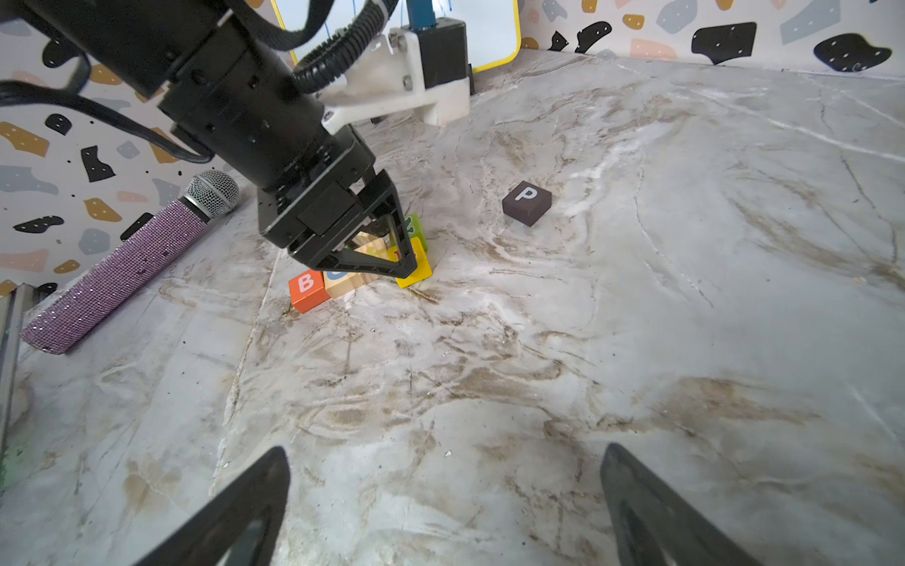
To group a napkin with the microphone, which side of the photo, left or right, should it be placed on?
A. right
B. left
B
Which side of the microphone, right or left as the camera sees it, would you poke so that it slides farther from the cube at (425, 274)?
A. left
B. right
B
